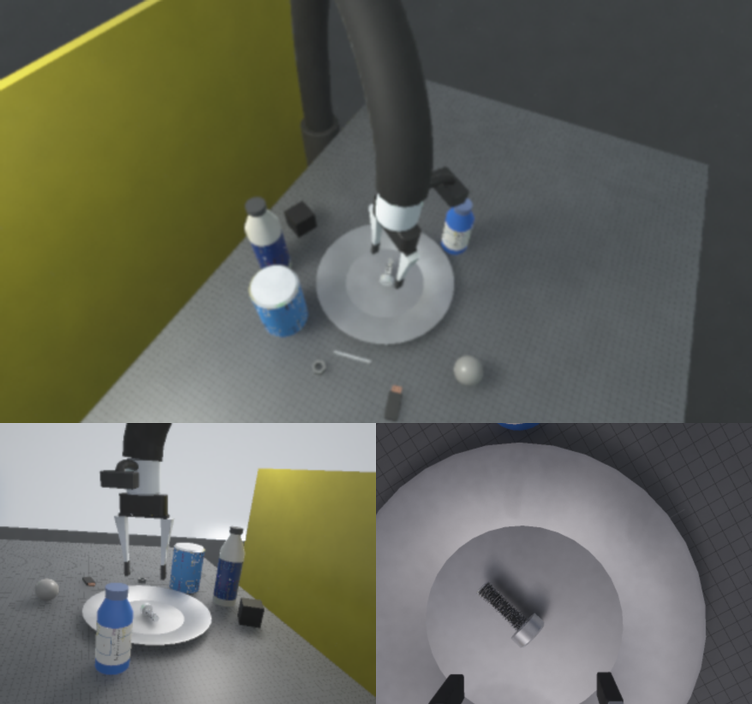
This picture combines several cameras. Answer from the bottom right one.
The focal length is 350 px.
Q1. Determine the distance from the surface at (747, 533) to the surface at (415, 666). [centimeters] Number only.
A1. 24.5

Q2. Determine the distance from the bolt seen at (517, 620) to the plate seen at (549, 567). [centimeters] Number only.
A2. 4.1

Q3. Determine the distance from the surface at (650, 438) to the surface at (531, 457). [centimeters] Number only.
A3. 7.8

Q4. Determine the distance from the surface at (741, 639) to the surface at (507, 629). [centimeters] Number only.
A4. 16.1

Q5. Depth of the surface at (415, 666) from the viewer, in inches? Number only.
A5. 9.6

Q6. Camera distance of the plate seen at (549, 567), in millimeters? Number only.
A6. 235

